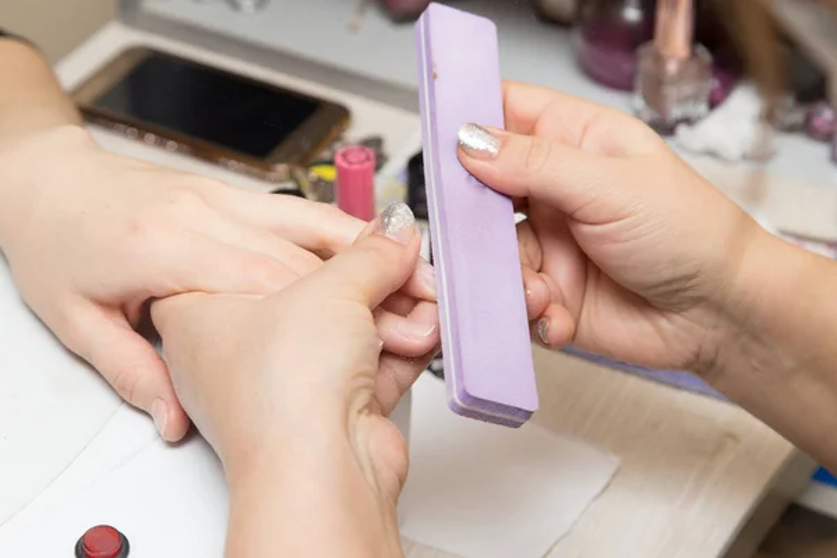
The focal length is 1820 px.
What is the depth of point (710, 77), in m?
0.94
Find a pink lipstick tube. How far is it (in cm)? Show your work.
Position in the image: (356, 182)
Edges: (353, 145), (360, 218)
Apparent size = sqrt((360 - 353)^2 + (218 - 145)^2) = 73 px
True size ≈ 3.3 cm
Distance from the camera = focal length * true size / apparent size = 1820 * 3.3 / 73 = 82.3 cm
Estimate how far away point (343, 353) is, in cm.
59.9
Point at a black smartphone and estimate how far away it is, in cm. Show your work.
Position in the image: (209, 112)
Edges: (78, 87), (335, 140)
Apparent size = sqrt((335 - 78)^2 + (140 - 87)^2) = 262 px
True size ≈ 13.3 cm
Distance from the camera = focal length * true size / apparent size = 1820 * 13.3 / 262 = 92.4 cm
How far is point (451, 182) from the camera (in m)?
0.66
